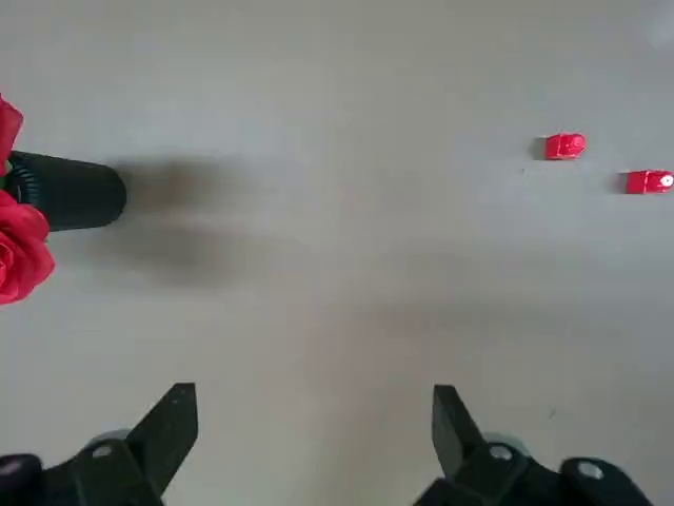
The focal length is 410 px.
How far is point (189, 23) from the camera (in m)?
0.594
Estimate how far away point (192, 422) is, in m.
0.144
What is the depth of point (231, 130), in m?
0.612
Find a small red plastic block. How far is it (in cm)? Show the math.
Location: (562, 147)
Edges: (546, 146), (585, 146)
Span in pixels = 585 − 546 = 39 px
Real span ≈ 5.3 cm
Distance from the camera = focal length × real span ÷ span in pixels = 410 × 5.3 ÷ 39 = 55.7 cm
